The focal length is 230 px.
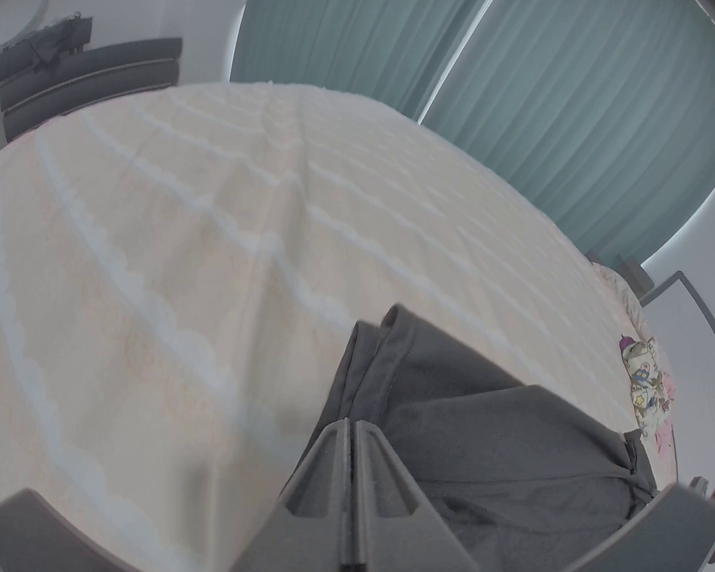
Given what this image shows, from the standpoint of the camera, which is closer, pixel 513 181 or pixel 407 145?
pixel 407 145

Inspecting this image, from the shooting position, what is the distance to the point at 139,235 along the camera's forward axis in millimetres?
118

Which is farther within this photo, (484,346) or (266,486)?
(484,346)

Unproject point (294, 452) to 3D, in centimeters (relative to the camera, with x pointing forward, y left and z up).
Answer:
(8.7, 2.8, -7.4)

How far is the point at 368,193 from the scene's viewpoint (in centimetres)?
26.4

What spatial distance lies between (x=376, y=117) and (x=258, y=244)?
711 mm

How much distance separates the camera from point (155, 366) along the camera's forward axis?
8.3cm

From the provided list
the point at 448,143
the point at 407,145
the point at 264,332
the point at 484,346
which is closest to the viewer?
the point at 264,332

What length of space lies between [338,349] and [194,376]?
3.00 inches

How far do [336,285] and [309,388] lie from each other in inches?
2.83

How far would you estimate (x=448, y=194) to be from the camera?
39.5 centimetres

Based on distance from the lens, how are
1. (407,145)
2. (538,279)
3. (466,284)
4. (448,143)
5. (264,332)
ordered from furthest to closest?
(448,143) → (407,145) → (538,279) → (466,284) → (264,332)

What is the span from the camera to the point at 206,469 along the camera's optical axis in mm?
67

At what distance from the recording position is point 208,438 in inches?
2.98

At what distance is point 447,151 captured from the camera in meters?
0.728

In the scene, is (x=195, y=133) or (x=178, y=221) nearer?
(x=178, y=221)

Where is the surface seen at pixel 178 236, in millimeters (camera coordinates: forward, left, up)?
(130, 117, 35)

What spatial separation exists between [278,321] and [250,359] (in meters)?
0.027

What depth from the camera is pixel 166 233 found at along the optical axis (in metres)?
0.127

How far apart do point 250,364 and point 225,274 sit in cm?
5.8

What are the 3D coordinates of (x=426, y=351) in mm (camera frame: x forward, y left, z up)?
(132, -41, -38)

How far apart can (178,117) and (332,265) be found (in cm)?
34.1

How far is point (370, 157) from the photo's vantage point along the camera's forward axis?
35.5 cm
